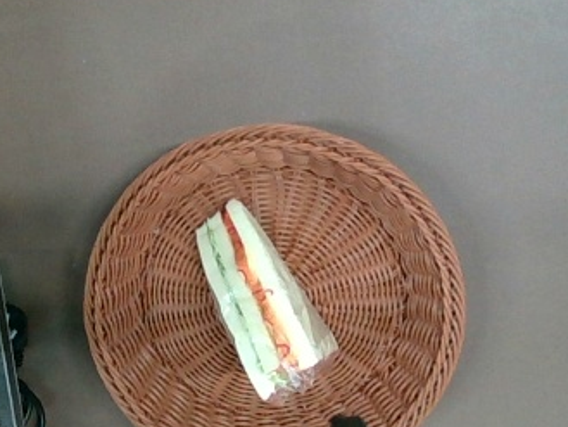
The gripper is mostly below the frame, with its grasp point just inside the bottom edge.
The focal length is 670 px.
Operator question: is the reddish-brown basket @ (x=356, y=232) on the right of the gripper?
yes
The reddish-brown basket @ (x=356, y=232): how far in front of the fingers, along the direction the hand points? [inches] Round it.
15 inches forward.
